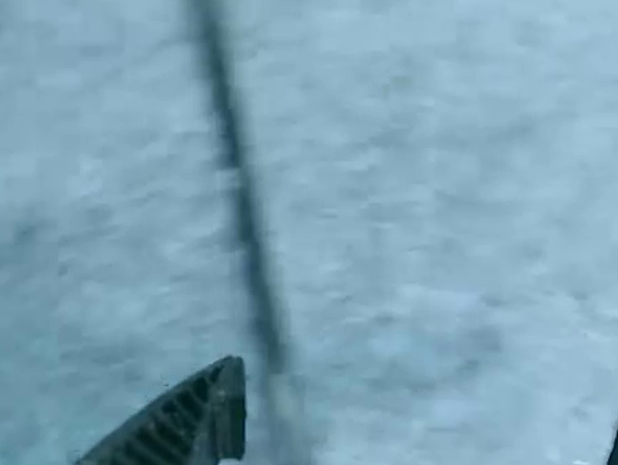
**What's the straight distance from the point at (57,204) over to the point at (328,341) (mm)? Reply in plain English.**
Straight-line distance, the point at (57,204) to the point at (328,341): 65 mm.

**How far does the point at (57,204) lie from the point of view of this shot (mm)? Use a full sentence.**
Relative to the camera, the point at (57,204) sits at a depth of 134 mm.

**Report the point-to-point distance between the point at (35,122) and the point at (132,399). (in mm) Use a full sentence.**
The 3D distance between the point at (35,122) and the point at (132,399) comes to 63 mm.

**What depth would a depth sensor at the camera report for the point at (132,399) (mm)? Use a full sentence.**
The camera is separated from the point at (132,399) by 130 mm.

